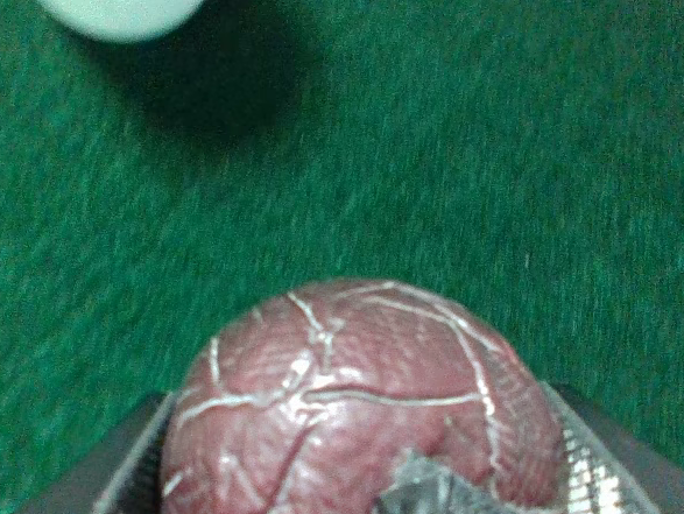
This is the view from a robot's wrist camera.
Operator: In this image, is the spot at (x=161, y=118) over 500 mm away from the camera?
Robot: no
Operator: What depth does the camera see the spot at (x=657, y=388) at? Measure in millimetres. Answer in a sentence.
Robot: I'd estimate 243 mm.
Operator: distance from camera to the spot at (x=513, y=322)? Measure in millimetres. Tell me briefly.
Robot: Roughly 242 mm.
